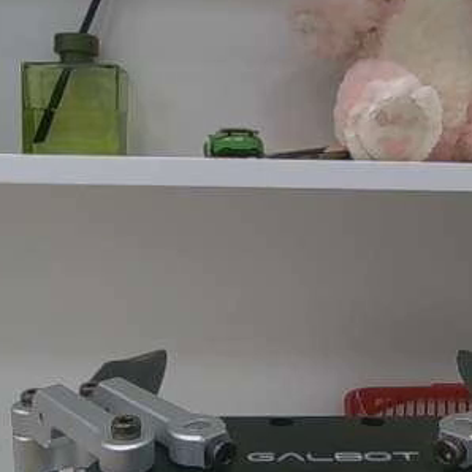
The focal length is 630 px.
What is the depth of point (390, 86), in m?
0.414
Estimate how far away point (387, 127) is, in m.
0.423
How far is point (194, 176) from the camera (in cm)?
35.8
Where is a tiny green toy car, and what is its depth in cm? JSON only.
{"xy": [232, 143], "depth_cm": 45.1}
